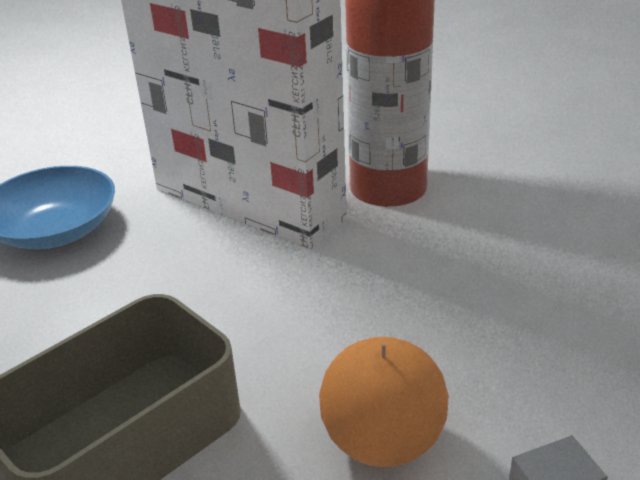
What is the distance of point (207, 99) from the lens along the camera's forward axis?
2.252ft

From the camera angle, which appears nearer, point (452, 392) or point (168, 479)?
point (168, 479)

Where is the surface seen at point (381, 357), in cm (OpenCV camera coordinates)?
(3.7, 7.1, 48.4)

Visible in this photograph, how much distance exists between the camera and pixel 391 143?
717mm

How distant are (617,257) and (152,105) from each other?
433 mm

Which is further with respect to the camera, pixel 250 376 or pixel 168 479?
pixel 250 376

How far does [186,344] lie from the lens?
0.58 m

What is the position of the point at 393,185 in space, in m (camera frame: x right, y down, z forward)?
(0.068, -0.051, 0.742)

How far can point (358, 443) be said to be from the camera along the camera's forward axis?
0.47 m

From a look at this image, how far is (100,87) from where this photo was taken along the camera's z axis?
100.8cm

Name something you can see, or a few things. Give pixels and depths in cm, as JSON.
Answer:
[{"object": "bowl", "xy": [53, 205], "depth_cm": 77.4}]

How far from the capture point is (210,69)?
2.183 feet

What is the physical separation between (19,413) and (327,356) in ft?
0.71

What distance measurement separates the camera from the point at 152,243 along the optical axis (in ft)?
2.37

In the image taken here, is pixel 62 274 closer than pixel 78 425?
No

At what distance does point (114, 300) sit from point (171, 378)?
0.11m

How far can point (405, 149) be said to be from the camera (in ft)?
2.37

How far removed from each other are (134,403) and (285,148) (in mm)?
237
